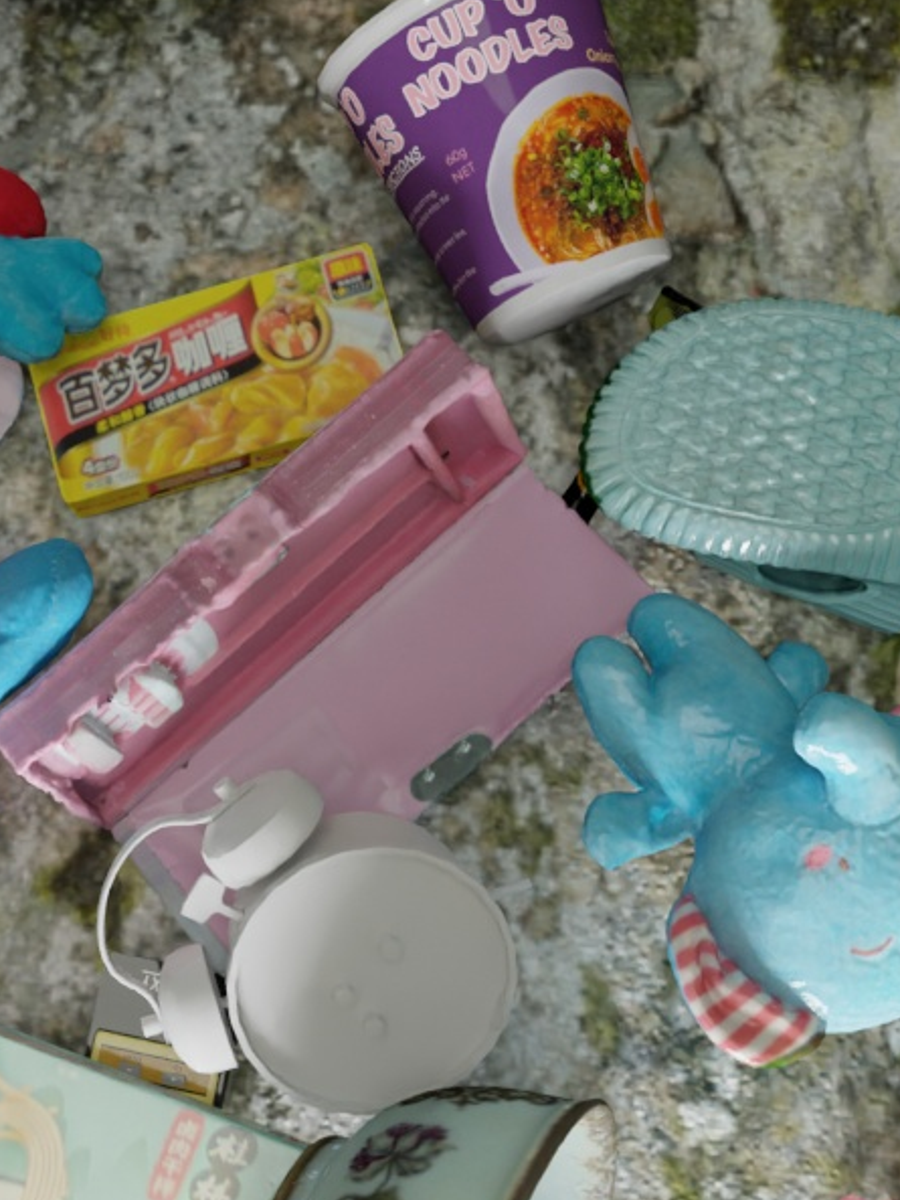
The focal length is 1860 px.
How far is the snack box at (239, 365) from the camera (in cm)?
77.6
